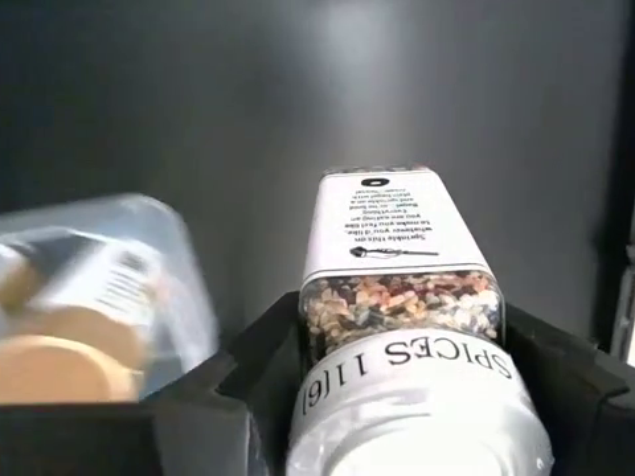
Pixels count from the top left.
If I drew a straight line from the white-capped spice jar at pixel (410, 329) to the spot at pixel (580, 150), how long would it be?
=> It comes to 271 millimetres.
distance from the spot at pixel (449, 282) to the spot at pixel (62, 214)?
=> They're about 260 millimetres apart.
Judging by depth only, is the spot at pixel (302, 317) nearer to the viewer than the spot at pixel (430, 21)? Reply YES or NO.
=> YES.
